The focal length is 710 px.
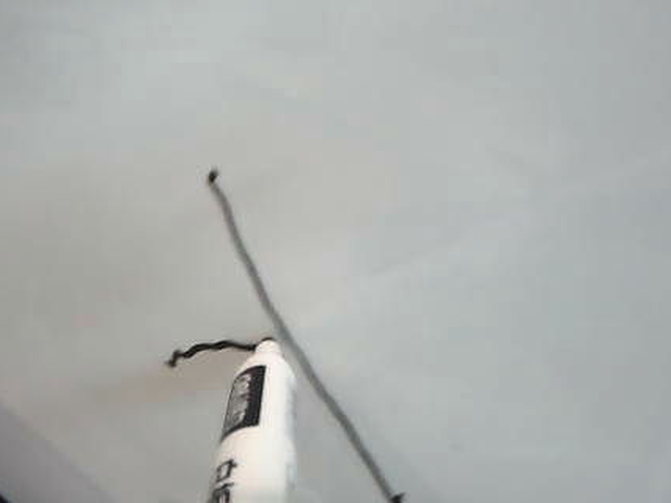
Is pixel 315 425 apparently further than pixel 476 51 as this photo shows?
Yes

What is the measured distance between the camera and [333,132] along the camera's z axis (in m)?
0.15

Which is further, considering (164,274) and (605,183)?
(164,274)

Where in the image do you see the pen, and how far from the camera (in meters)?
(250, 480), 0.110 meters

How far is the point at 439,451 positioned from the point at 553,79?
0.09 m

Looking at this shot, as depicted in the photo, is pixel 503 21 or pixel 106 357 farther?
pixel 106 357

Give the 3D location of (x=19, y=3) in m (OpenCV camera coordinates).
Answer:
(-0.088, -0.069, 0.196)

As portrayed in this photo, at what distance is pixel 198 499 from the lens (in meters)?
0.24

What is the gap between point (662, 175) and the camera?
12.0 centimetres

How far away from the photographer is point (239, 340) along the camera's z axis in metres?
0.20

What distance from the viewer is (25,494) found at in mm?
327

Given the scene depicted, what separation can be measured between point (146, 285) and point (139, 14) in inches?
3.09

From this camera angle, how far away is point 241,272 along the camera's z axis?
7.31 inches

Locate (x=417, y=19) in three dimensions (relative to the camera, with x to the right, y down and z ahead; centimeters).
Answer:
(1.5, -4.3, 13.4)

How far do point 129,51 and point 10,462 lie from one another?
227mm

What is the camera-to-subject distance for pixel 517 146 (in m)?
0.13

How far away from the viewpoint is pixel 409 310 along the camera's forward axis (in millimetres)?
160
